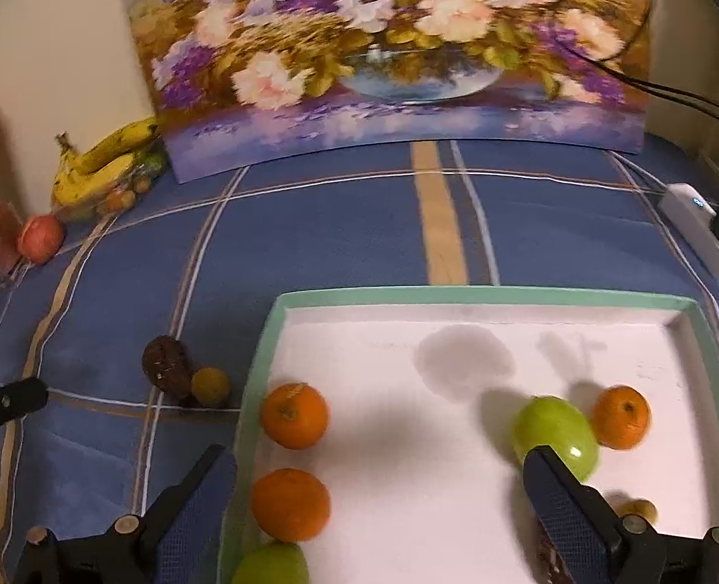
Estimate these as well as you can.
The distance between the camera and pixel (x=314, y=156) comes out to 384 mm.
Measured from the camera, pixel (x=118, y=352) sits behind pixel (x=668, y=437) by 111 mm.
The distance between the camera and pixel (x=460, y=419) comes out to 181 mm.
